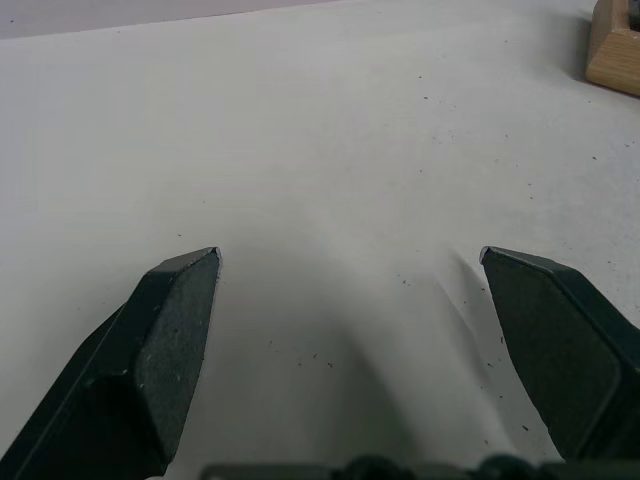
(1) Say the depth of the spot at 316,130. No need to be exact.
Solution: 6 in
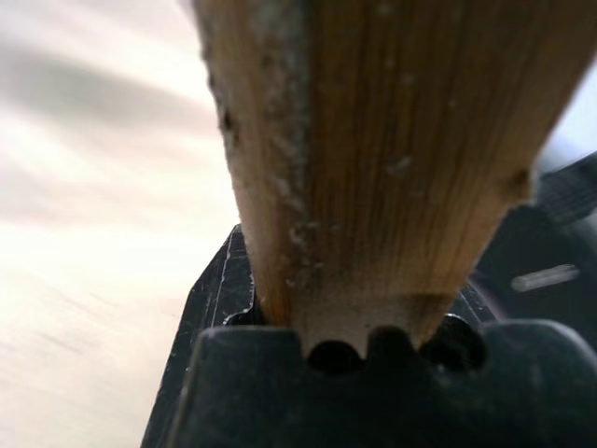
(2) Say the depth of the spot at 217,381. No need to be exact.
Solution: 2 in
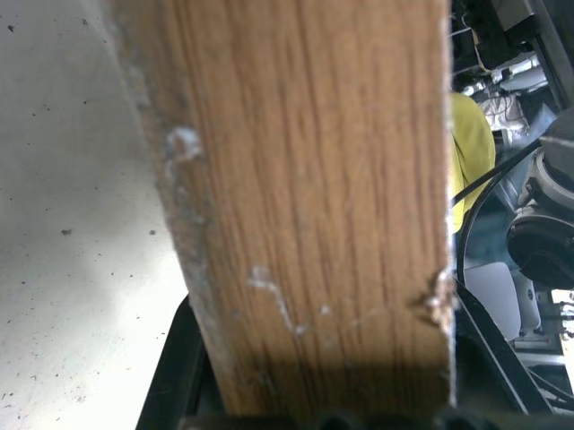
(3) Say the depth of the spot at 69,355. No need to be exact.
Solution: 5 in
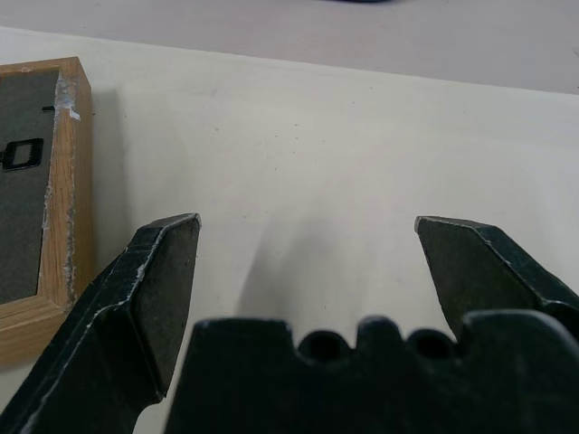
(4) Say the depth of the spot at 158,162. No need to be exact.
Solution: 7 in
